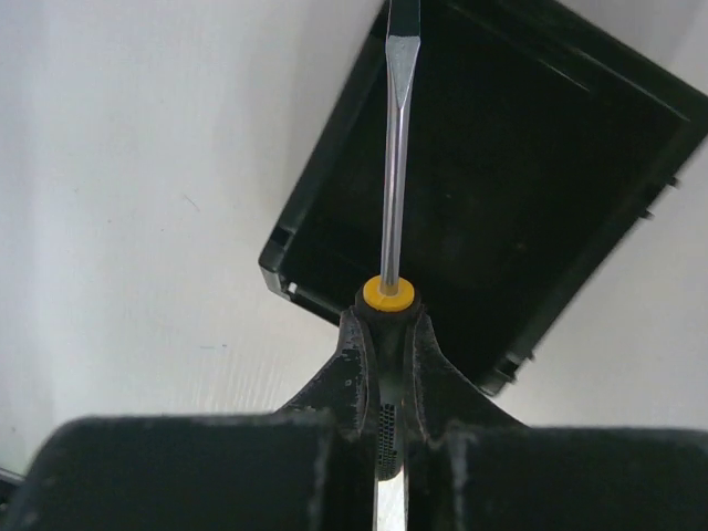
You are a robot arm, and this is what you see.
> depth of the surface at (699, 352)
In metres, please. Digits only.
0.26
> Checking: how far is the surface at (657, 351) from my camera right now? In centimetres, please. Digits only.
27
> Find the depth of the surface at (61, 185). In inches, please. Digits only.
12
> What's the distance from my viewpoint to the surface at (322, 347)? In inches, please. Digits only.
12
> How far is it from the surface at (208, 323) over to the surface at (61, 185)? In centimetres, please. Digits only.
12
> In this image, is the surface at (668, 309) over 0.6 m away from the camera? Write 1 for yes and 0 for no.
0
